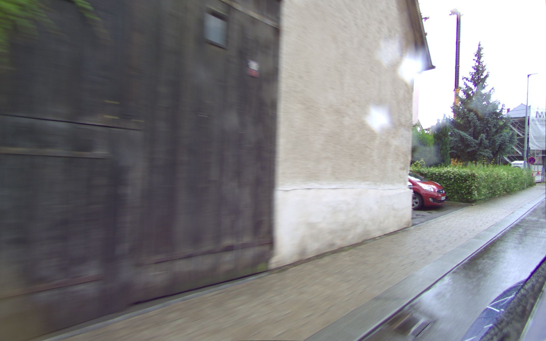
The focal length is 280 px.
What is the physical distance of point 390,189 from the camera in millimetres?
6274

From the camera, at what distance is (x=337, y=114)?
5.02m

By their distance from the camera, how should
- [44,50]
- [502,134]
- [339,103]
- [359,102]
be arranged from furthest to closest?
[502,134]
[359,102]
[339,103]
[44,50]

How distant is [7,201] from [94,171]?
63 cm

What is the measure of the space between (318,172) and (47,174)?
3.55 m

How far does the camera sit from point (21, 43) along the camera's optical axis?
2253mm

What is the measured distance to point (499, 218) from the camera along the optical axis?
8.45m

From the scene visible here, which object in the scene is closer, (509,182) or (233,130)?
(233,130)

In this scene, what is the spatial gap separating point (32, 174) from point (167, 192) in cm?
115

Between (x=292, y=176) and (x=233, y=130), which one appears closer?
(x=233, y=130)

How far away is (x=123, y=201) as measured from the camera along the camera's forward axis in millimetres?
2754

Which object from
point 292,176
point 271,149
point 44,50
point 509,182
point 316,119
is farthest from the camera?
point 509,182

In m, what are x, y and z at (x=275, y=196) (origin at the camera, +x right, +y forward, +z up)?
(0.09, 4.05, -0.41)

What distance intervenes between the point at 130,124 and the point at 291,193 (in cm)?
239

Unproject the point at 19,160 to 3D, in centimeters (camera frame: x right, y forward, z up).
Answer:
(-201, 227, 5)

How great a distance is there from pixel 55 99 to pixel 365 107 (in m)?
4.90

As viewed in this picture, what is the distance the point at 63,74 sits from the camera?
2425 mm

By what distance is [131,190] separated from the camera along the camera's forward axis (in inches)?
111

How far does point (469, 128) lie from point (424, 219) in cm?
2180

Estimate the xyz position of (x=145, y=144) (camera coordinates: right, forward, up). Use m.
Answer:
(-1.29, 2.94, 0.23)

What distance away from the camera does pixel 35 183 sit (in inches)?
91.9

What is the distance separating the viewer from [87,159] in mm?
2590
